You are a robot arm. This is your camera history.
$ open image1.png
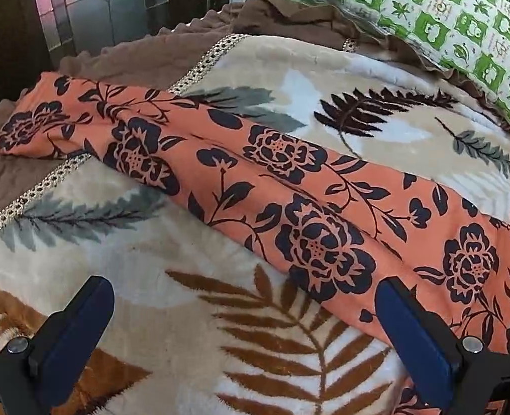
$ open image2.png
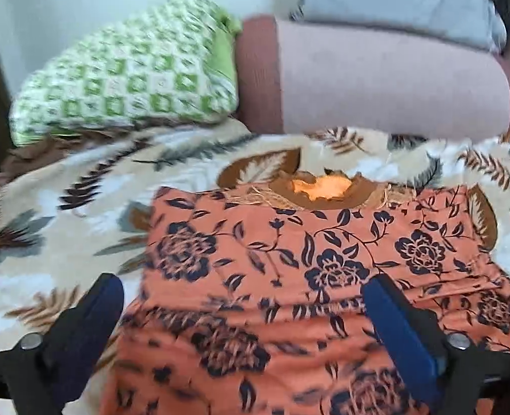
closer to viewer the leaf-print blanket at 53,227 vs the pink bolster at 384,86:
the leaf-print blanket
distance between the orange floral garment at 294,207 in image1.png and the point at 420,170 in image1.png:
16.8 cm
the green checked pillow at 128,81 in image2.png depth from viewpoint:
51.9 cm
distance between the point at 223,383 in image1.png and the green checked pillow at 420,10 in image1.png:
45.0 cm
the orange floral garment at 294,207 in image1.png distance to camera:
19.4 cm
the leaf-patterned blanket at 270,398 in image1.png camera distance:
15.7 cm
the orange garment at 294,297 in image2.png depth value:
31.1 cm
